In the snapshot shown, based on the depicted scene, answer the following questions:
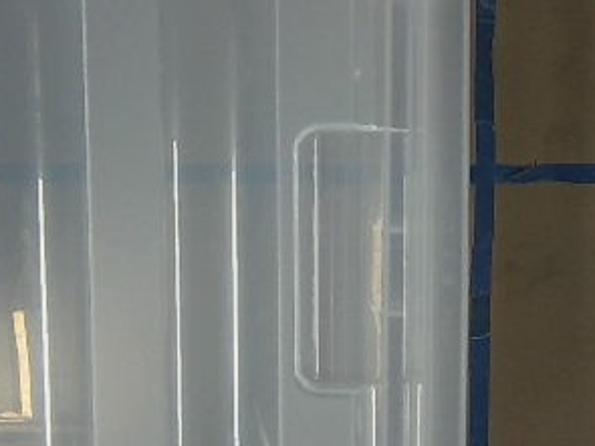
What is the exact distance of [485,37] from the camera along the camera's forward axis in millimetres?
452

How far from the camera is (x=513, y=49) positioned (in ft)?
1.48

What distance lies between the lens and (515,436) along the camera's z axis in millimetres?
477

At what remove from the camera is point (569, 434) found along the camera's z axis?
0.48 meters

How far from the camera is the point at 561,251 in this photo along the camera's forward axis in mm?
464

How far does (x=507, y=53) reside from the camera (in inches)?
17.82

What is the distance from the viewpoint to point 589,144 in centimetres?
45.7

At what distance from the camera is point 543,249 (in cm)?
46.4
